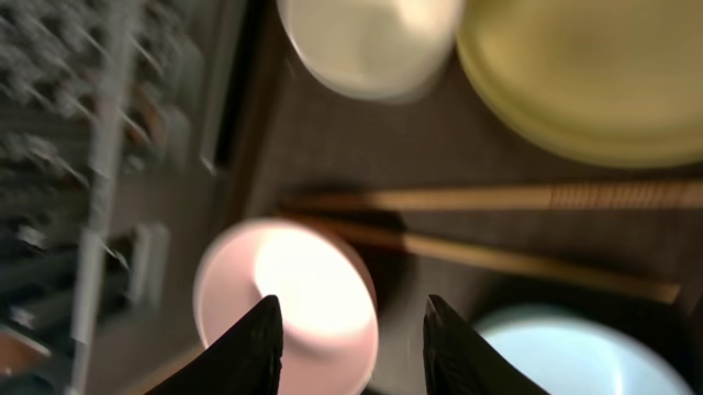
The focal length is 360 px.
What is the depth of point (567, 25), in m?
0.195
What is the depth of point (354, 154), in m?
0.239
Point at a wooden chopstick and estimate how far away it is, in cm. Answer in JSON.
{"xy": [516, 263], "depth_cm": 21.5}
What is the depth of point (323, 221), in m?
0.249
